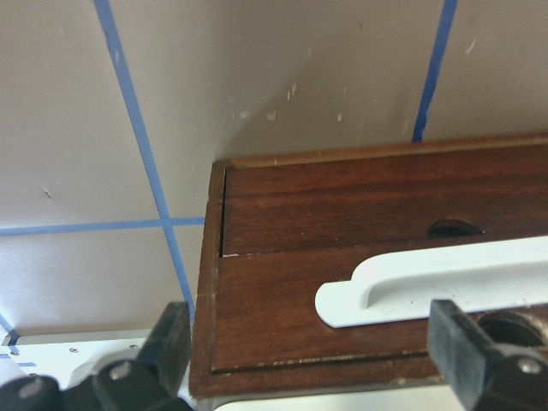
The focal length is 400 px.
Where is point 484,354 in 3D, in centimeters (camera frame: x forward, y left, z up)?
(10.6, -5.4, -4.0)

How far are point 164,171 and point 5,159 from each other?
134 mm

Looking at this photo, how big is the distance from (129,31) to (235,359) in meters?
0.230

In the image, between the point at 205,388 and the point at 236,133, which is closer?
the point at 205,388

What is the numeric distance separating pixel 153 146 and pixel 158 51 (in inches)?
3.29

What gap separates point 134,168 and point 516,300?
308mm

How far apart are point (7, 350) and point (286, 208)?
45.3 centimetres

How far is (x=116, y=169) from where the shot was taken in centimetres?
35.7

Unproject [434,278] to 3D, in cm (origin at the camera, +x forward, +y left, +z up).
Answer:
(22.3, -8.6, -4.1)

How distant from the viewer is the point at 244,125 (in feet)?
1.097

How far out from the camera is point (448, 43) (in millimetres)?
298

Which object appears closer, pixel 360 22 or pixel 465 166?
pixel 360 22

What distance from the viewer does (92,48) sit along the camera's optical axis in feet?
0.938

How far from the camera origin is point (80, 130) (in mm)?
329

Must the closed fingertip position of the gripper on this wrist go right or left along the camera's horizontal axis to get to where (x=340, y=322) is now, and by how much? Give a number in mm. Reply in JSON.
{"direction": "right", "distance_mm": 22}

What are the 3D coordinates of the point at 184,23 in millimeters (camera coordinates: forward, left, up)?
(279, 67, 127)

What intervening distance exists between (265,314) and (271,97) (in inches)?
6.80

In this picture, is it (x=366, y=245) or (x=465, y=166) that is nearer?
(x=366, y=245)

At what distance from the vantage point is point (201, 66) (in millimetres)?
300

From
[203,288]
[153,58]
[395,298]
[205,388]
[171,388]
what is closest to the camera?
[171,388]

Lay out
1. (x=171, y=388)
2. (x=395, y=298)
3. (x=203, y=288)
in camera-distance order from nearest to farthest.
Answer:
(x=171, y=388), (x=395, y=298), (x=203, y=288)

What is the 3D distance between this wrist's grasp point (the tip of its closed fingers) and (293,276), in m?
0.094

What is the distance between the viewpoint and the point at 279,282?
25.0cm

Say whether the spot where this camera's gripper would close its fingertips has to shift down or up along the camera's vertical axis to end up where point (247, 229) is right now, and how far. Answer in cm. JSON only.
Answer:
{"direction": "up", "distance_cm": 2.1}

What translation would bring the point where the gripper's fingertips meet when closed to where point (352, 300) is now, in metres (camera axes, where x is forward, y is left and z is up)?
(0.067, -0.029, -0.015)

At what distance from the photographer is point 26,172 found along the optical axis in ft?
1.159

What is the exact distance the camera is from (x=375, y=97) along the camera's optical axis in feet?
1.063
